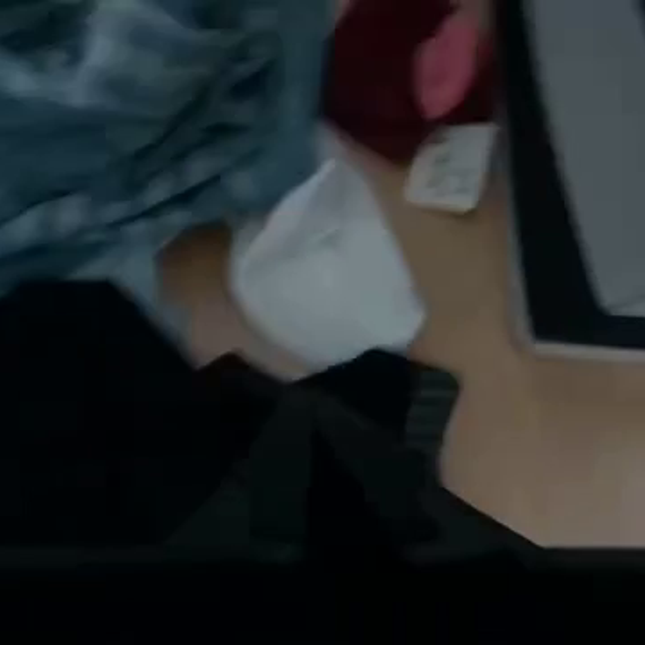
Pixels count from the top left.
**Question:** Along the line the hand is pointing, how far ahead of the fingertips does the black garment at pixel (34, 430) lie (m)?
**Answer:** 0.099

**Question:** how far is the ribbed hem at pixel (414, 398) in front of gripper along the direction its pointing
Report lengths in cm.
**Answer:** 12.5

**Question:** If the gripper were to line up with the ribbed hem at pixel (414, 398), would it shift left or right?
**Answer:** right

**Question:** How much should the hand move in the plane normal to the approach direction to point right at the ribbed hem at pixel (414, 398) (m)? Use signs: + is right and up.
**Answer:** [0.058, -0.061]

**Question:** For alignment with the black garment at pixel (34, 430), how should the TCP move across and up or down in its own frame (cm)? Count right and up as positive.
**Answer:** [-9.5, -6.1]

